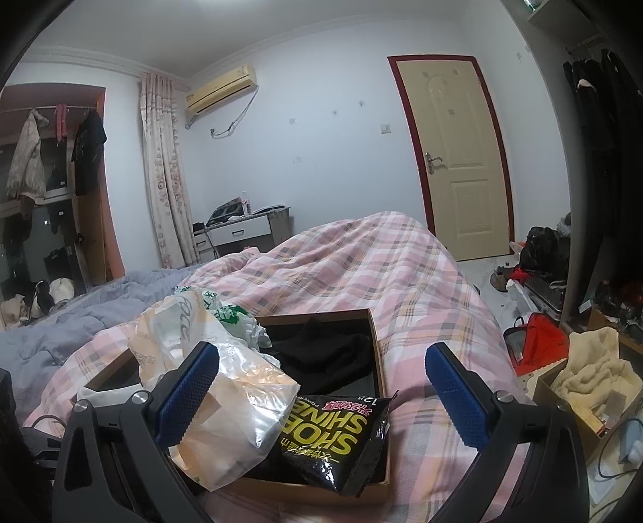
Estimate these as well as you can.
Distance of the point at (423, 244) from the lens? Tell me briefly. Somewhere near 0.6 metres.
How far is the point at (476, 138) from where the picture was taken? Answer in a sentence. Its depth is about 1.6 metres.
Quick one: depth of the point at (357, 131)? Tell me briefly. Estimated at 1.9 metres.
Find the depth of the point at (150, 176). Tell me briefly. Close to 1.5 metres.
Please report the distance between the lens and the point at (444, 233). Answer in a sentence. I'd say 2.0 metres.
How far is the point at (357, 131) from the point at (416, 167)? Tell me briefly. Best guess: 0.6 metres.
